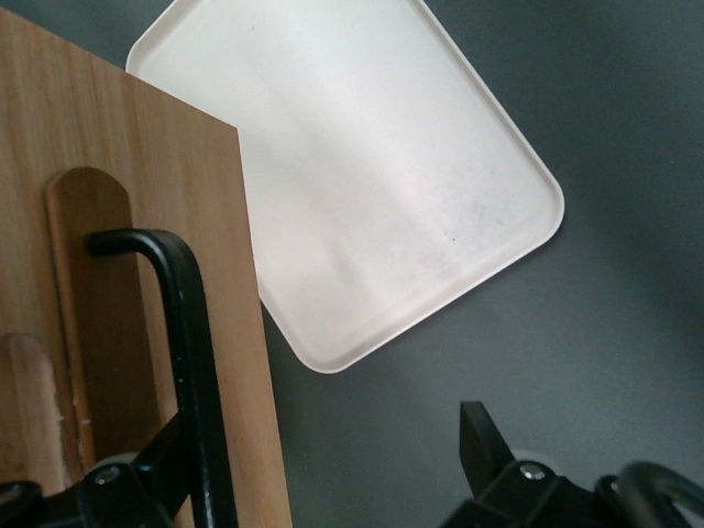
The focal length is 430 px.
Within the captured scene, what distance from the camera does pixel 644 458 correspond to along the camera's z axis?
335 mm

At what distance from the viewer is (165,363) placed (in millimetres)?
160

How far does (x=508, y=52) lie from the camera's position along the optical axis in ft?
1.112

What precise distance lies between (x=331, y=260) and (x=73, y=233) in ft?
0.889

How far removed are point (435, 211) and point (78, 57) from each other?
0.275 m

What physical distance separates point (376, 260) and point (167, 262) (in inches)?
10.54

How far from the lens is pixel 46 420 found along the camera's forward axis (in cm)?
11.9

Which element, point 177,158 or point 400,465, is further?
point 400,465

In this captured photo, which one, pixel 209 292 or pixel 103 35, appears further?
pixel 103 35

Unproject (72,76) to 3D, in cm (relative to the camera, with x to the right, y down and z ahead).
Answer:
(-9.6, -6.3, 14.1)

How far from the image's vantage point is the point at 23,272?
0.119 meters

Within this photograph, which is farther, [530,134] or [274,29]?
[274,29]

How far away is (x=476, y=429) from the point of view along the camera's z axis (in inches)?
4.59

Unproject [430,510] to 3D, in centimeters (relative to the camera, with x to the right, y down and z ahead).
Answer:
(6.8, 22.7, 38.7)

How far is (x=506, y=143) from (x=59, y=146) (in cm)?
30.9

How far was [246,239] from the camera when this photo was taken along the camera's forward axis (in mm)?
225

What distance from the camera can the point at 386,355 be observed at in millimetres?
388

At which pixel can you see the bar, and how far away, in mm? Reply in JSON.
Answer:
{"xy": [193, 331], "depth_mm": 121}
